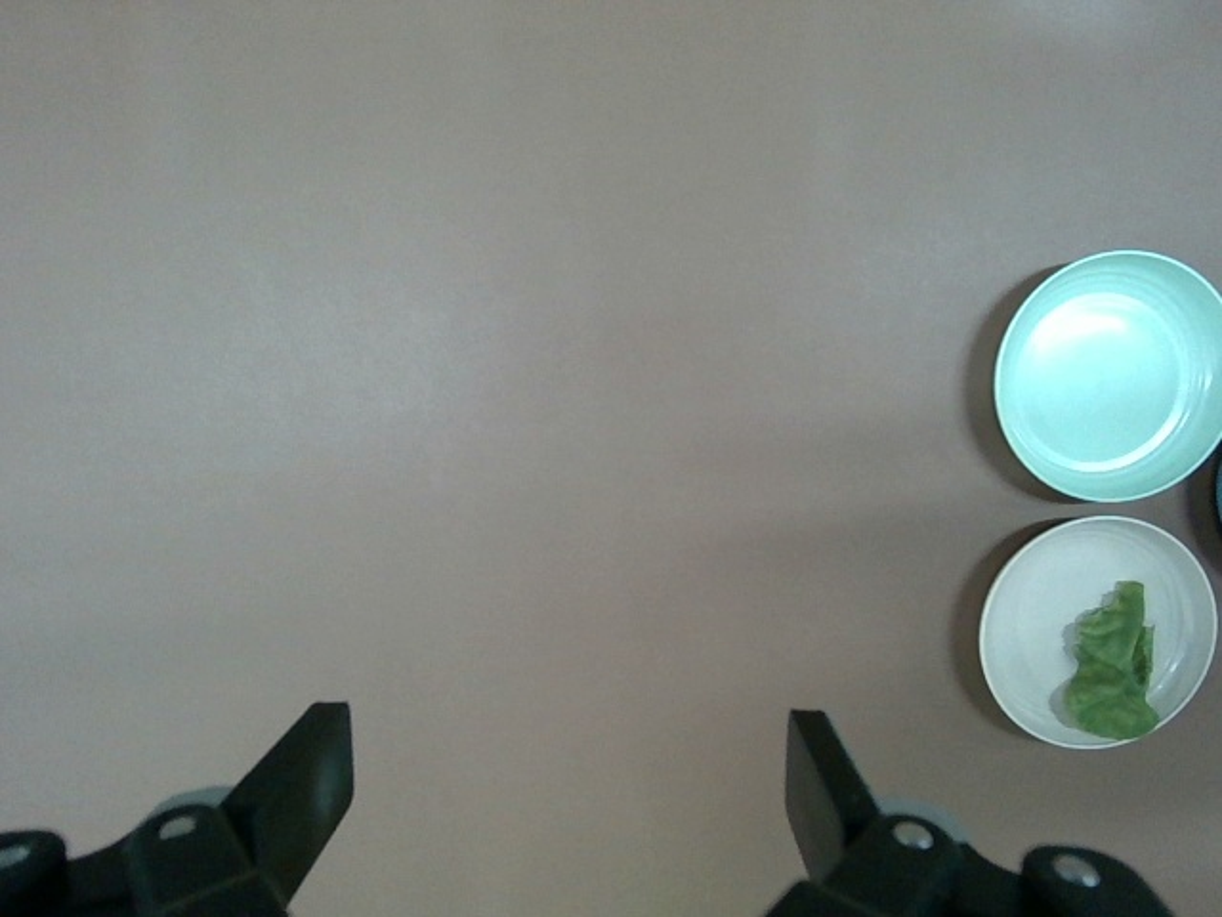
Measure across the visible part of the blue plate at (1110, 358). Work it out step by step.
True span ≈ 19.8 cm
Edges: (1108, 253), (1108, 501)
Span in the image = 501 − 253 = 248 px
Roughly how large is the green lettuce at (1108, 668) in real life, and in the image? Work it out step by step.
True span ≈ 10.8 cm
Edges: (1105, 606), (1113, 737)
Span in the image = √((1113 − 1105)² + (737 − 606)²) = 131 px
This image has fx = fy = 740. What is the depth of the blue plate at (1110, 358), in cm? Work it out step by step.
Distance from the camera = focal length × true span ÷ span in the image = 740 × 19.8 ÷ 248 = 59.1 cm
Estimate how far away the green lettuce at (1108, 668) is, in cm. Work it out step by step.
Distance from the camera = focal length × true span ÷ span in the image = 740 × 10.8 ÷ 131 = 61.0 cm
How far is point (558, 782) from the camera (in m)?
0.631
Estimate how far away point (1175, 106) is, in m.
0.586
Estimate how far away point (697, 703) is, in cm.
62.7
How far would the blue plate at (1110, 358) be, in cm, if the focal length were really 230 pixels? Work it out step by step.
Distance from the camera = focal length × true span ÷ span in the image = 230 × 19.8 ÷ 248 = 18.4 cm
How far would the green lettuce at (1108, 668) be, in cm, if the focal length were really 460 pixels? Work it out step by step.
Distance from the camera = focal length × true span ÷ span in the image = 460 × 10.8 ÷ 131 = 37.9 cm
